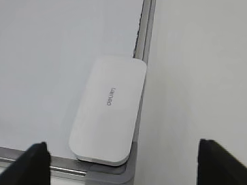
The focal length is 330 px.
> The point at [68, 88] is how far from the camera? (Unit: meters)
0.390 m.
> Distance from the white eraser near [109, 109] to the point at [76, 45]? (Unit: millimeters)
127 mm.
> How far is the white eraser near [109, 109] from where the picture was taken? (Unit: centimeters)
34.3 cm.
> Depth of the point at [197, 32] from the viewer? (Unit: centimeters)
47.7 cm.
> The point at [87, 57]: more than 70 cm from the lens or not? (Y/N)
N.
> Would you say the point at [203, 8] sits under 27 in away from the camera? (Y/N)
Y.
